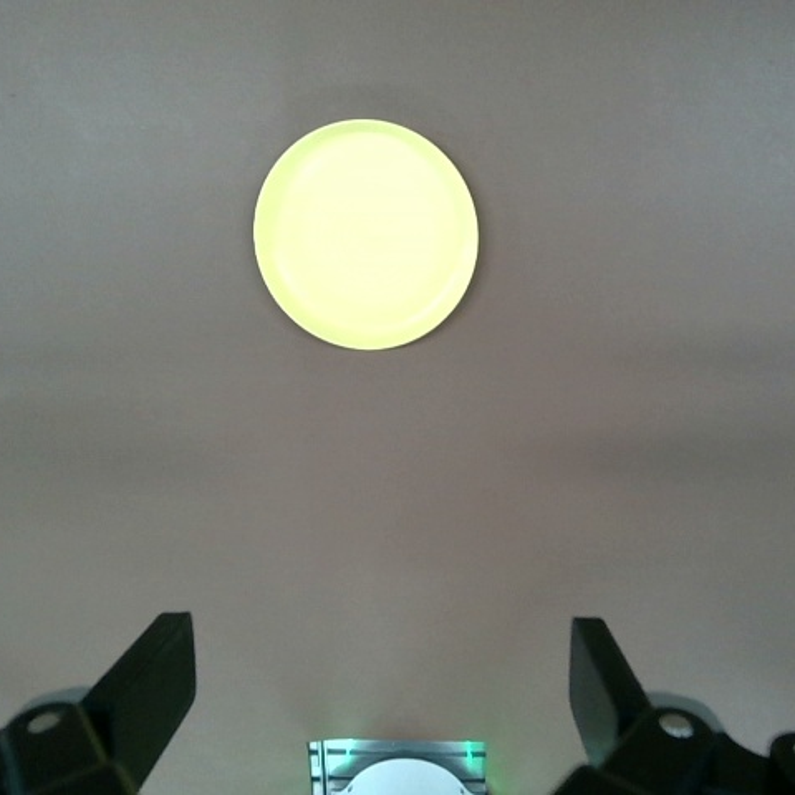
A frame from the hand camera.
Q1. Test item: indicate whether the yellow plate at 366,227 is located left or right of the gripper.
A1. left

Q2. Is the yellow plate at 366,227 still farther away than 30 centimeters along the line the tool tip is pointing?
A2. yes

